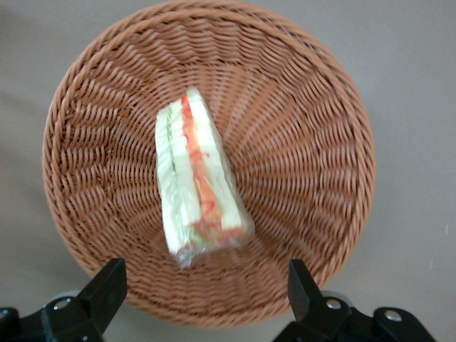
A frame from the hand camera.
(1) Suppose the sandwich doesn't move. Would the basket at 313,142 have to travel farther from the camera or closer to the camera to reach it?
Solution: Closer
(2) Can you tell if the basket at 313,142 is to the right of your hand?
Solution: Yes
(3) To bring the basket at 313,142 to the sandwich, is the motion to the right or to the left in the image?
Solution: Left
